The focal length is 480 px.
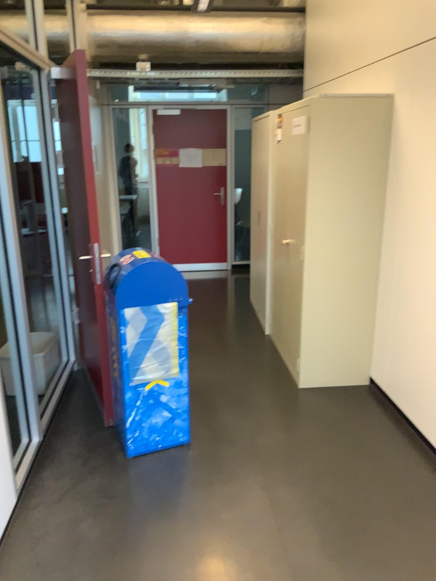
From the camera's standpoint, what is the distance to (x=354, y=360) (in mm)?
3395

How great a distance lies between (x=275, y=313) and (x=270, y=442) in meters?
1.31

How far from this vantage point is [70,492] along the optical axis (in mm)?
2352

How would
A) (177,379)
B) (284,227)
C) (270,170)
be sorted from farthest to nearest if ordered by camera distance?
1. (270,170)
2. (284,227)
3. (177,379)

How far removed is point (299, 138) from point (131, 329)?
1.67 meters

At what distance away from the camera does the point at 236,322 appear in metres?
4.68

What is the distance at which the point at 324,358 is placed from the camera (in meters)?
3.36

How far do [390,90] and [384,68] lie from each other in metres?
0.18

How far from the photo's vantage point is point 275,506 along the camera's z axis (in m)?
2.25

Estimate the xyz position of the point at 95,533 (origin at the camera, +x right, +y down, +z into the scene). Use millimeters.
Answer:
(-529, 1085, 2107)

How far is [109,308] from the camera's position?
8.66 ft

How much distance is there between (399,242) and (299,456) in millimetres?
1357

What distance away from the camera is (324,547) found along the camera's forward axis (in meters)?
2.02

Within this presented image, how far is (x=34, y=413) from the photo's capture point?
2.60 meters

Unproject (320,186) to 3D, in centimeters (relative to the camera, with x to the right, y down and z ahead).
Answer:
(65, -61, 304)

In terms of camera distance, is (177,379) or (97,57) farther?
(97,57)

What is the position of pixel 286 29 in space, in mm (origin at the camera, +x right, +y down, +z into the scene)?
(677, -2498, 4750)

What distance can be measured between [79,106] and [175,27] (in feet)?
8.17

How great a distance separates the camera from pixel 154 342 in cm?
252

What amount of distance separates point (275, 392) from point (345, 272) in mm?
946

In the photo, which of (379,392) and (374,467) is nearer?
(374,467)

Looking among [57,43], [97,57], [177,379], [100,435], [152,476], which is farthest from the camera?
[97,57]

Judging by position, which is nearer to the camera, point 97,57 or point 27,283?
point 27,283
